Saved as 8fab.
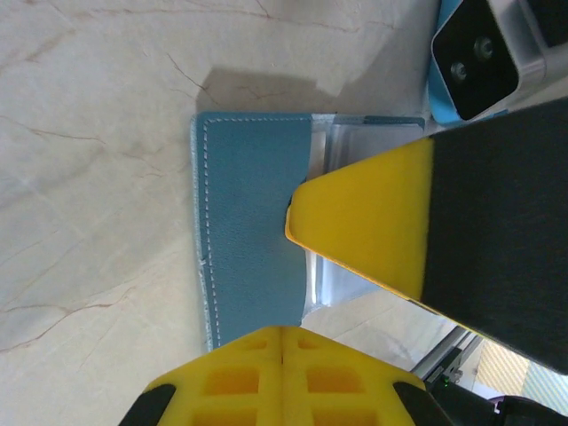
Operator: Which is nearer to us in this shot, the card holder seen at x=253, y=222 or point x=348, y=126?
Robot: the card holder seen at x=253, y=222
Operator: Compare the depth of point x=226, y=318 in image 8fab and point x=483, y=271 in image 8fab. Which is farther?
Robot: point x=226, y=318 in image 8fab
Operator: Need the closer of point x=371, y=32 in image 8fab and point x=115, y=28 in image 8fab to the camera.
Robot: point x=115, y=28 in image 8fab
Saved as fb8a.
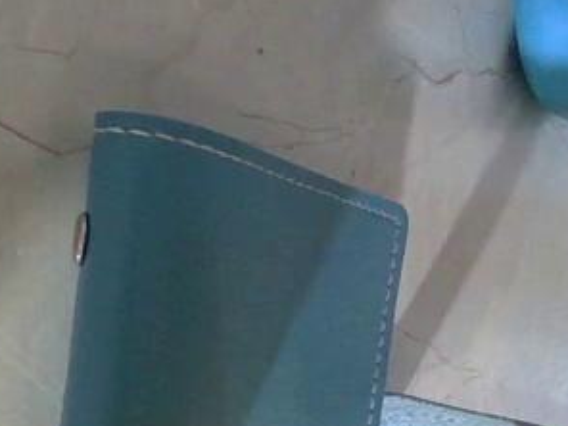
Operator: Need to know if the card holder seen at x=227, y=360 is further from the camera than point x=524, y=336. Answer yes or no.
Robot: no
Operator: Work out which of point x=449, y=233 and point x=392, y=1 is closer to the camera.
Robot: point x=392, y=1
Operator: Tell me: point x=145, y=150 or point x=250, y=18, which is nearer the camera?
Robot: point x=145, y=150
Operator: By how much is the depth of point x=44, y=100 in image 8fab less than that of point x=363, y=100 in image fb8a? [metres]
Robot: 0.069 m
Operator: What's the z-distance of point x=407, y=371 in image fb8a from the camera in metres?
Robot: 0.182 m
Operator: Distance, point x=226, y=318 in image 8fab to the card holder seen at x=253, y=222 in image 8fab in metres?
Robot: 0.041 m
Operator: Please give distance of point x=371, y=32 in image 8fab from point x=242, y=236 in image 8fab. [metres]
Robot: 0.126 m
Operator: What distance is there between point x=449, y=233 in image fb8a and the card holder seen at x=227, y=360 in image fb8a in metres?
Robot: 0.104 m
